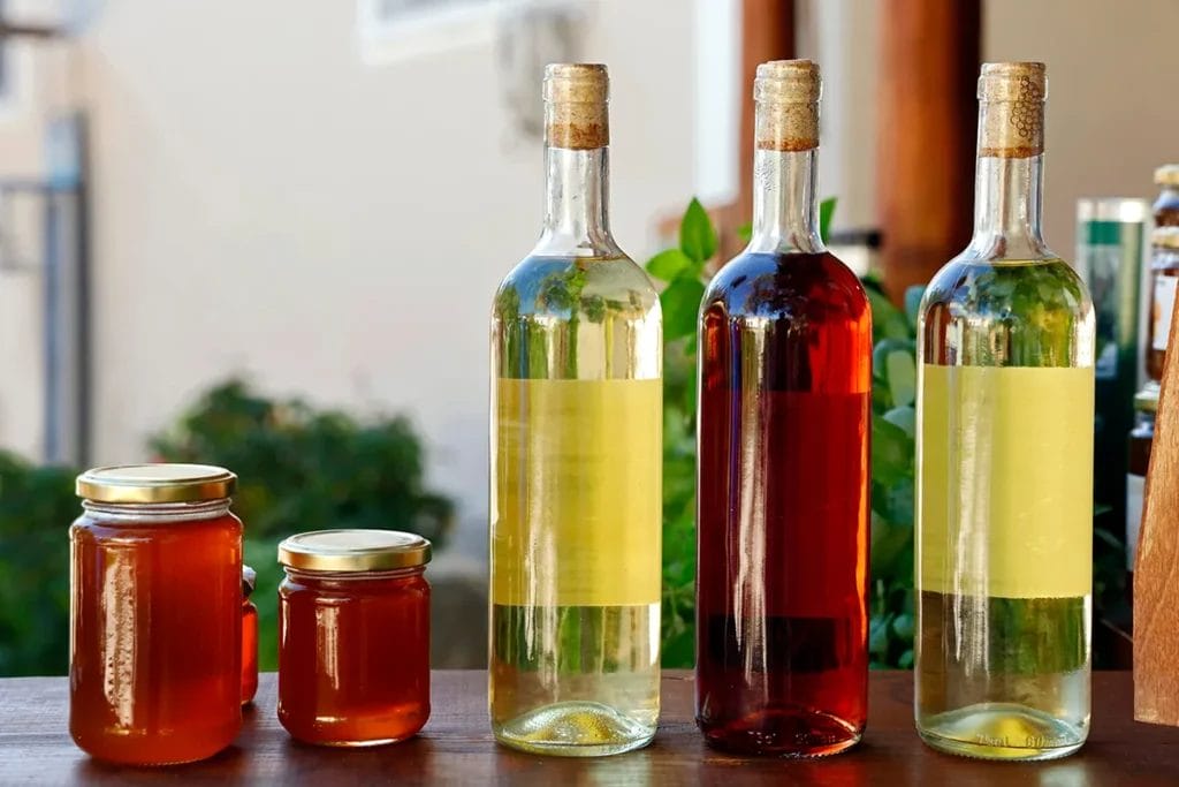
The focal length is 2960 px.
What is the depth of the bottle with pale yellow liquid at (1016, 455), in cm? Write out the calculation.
Edge pixels: (1008, 60), (1003, 762)
True span ≈ 30.5 cm
Span in pixels = sqrt((1008 - 1003)^2 + (762 - 60)^2) = 702 px
Distance from the camera = focal length * true span / span in pixels = 2960 * 30.5 / 702 = 128.6 cm
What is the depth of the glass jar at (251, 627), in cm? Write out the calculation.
Edge pixels: (250, 567), (249, 705)
True span ≈ 6.4 cm
Span in pixels = sqrt((250 - 249)^2 + (705 - 567)^2) = 138 px
Distance from the camera = focal length * true span / span in pixels = 2960 * 6.4 / 138 = 137.3 cm
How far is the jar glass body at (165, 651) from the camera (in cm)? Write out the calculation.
Edge pixels: (157, 506), (157, 766)
True span ≈ 11.1 cm
Span in pixels = 766 - 506 = 260 px
Distance from the camera = focal length * true span / span in pixels = 2960 * 11.1 / 260 = 126.4 cm
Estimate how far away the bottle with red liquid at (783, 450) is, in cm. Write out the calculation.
Edge pixels: (796, 60), (783, 758)
True span ≈ 30.2 cm
Span in pixels = sqrt((796 - 783)^2 + (758 - 60)^2) = 698 px
Distance from the camera = focal length * true span / span in pixels = 2960 * 30.2 / 698 = 128.1 cm
